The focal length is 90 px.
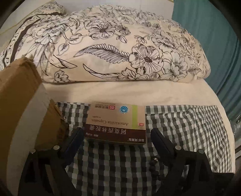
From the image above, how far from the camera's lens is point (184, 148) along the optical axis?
5.62 inches

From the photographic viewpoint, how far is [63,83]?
25.2 cm

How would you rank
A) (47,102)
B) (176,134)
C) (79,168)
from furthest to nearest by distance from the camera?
(176,134) > (79,168) > (47,102)

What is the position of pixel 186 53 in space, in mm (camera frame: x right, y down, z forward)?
(260, -188, 236)

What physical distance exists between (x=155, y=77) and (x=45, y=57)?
0.317 meters

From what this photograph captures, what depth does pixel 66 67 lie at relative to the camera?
19.7 cm

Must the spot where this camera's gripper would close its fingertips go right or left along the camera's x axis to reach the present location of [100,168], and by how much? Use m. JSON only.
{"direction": "left", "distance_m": 0.026}

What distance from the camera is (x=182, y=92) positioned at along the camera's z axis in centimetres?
25.5

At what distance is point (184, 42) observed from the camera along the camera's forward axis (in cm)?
24.2

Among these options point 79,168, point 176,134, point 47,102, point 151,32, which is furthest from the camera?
point 151,32

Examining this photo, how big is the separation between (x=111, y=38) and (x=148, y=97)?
17.8 cm

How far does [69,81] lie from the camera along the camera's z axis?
233 millimetres

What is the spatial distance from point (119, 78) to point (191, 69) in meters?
0.289

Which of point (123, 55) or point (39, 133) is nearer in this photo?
point (39, 133)

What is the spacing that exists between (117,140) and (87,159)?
0.207ft

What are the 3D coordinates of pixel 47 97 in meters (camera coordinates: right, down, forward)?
(-0.091, -0.008, 0.097)

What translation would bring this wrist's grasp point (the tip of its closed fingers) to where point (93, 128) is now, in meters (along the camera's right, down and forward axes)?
(-0.037, 0.006, 0.014)

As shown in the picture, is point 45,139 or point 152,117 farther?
point 152,117

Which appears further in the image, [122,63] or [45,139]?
[122,63]

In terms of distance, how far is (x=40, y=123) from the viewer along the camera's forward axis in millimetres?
78

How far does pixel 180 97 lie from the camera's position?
0.240 m

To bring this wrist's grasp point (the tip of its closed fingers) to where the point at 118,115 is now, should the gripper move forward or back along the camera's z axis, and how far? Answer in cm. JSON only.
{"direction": "forward", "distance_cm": 3.1}

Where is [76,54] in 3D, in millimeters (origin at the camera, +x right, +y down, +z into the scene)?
(-95, -116, 184)

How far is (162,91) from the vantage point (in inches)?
9.88

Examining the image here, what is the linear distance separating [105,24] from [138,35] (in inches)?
3.83

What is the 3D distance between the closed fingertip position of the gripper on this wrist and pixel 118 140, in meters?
0.022

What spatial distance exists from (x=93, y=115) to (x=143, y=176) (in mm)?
143
